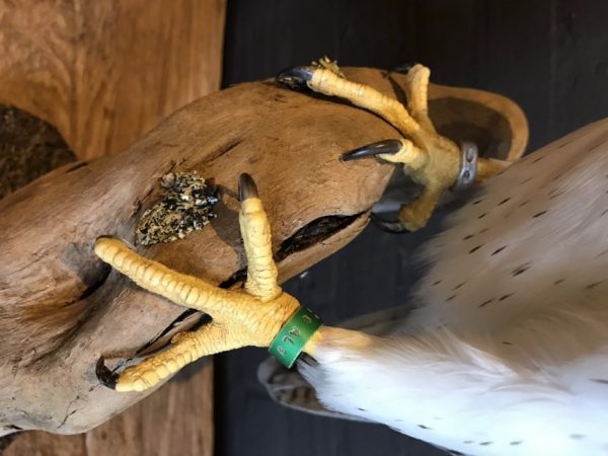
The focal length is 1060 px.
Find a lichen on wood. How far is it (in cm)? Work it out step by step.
Position in the image: (178, 209)
Opposite edges: (140, 243), (208, 183)
Apparent size = sqrt((208 - 140)**2 + (243 - 183)**2) = 91 px
True size ~ 2.8 cm
Distance from the camera = focal length * true size / apparent size = 1060 * 2.8 / 91 = 32.6 cm
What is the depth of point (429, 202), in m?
0.39
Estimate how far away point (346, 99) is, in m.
0.37
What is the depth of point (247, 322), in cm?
33.2
